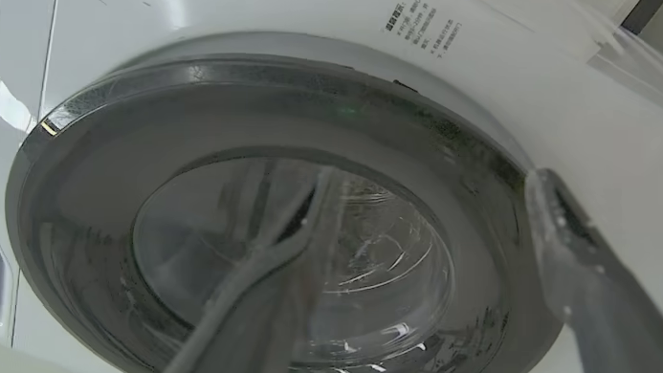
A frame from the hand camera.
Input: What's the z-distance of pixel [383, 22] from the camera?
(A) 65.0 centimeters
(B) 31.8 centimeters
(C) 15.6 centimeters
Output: (B) 31.8 centimeters
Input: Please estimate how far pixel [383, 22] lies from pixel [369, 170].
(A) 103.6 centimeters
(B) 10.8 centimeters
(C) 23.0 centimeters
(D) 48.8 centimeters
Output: (B) 10.8 centimeters
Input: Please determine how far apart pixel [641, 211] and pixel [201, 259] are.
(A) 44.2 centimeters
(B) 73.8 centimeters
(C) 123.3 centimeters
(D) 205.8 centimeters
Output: (A) 44.2 centimeters
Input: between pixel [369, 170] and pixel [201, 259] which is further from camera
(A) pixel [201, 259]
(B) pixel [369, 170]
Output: (A) pixel [201, 259]
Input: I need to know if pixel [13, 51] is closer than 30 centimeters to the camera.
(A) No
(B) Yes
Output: (A) No
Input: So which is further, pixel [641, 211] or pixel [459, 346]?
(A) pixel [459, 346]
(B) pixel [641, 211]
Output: (A) pixel [459, 346]
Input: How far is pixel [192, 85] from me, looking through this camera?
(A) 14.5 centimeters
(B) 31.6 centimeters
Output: (B) 31.6 centimeters
